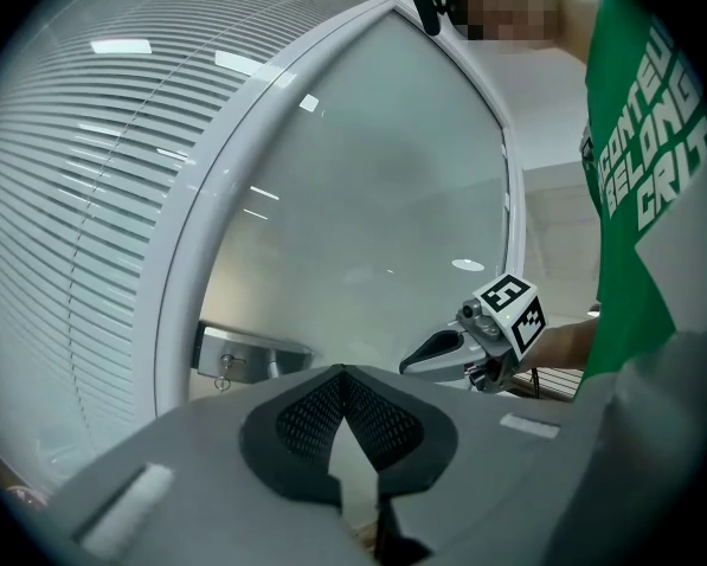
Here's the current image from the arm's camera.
What's the depth of pixel (x=328, y=246) in this frame? No need to be exact. approximately 26 centimetres
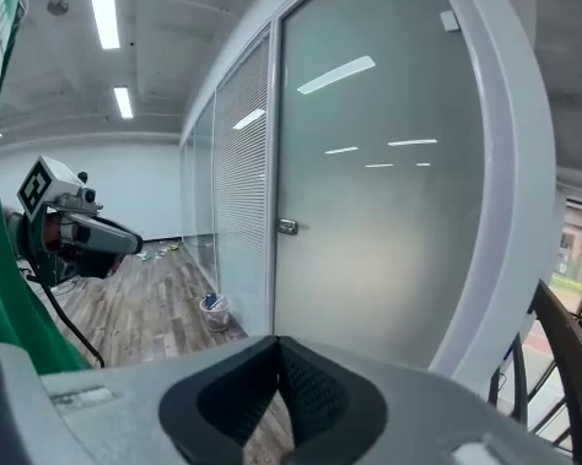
What's the depth of pixel (x=181, y=108) in this frame? No need to be exact. approximately 362 centimetres
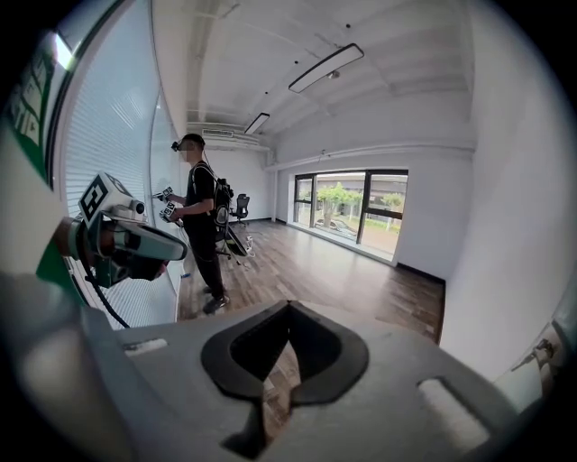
What's the depth of pixel (x=330, y=277) in this frame? No need to be exact. approximately 184 centimetres
